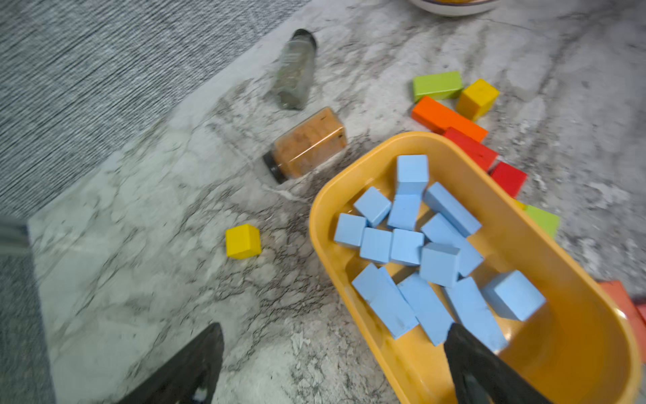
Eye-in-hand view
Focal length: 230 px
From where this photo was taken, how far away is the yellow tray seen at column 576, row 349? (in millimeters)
181 mm.
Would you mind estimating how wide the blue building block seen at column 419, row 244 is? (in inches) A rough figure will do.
1 in.
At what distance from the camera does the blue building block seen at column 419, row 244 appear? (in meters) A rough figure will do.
0.23 m.
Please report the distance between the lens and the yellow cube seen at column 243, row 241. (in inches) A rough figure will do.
10 in.
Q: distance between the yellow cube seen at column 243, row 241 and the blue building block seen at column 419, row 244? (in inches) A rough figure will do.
8 in.
